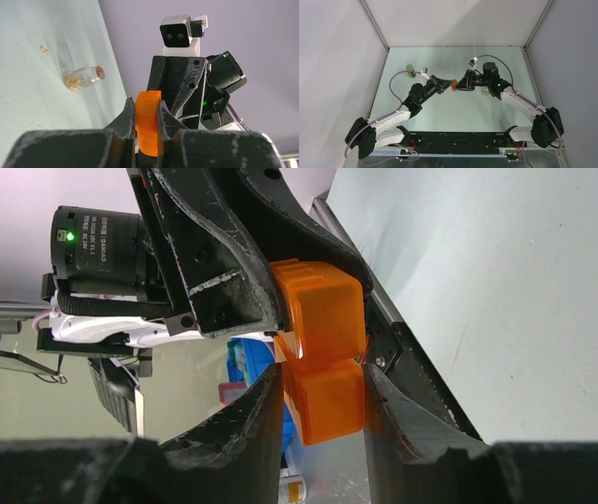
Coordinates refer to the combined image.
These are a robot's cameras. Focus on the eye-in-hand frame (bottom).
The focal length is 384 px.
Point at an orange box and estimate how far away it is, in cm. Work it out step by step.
Pixel: (325, 349)
Edges: (315, 262), (325, 441)
Size in the image = √((325 - 315)² + (441 - 262)²) = 179 px
Actual size ≈ 5.9 cm
Depth = focal length · actual size / size in the image = 384 · 5.9 / 179 = 12.7 cm
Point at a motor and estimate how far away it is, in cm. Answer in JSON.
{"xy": [98, 243], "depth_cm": 23.1}
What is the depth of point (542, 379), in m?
0.32
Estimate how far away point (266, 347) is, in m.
0.91
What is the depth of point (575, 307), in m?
0.30
